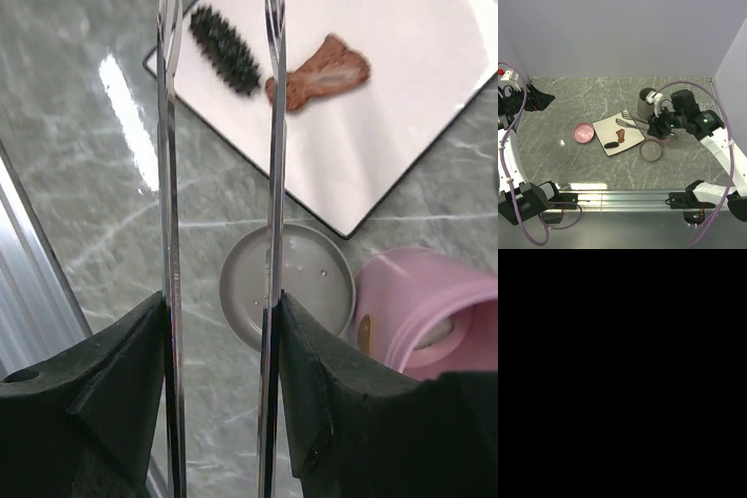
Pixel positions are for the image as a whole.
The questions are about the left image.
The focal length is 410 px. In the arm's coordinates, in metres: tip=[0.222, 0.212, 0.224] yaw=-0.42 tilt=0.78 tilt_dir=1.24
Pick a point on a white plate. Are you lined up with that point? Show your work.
White plate: pixel (396, 125)
Spot straight below the gripper: (255, 247)
Error right in the picture ≈ 0.111 m
Error up in the picture ≈ 0.098 m
Picture right, in the arm's axes = (cos(yaw), sin(yaw)) = (cos(-0.42), sin(-0.42)) = (0.913, -0.408)
Picture up, in the arm's axes = (-sin(yaw), cos(yaw)) = (0.408, 0.913)
Move = error right × picture right + error up × picture up = 0.111 × (0.913, -0.408) + 0.098 × (0.408, 0.913) = (0.141, 0.044) m
Goal = tip + move = (0.222, 0.212) + (0.141, 0.044) = (0.363, 0.256) m
Length of the move = √(0.141² + 0.044²) = 0.148 m
Lined up (within 0.02 m)? 0.148 ≥ 0.02, so no
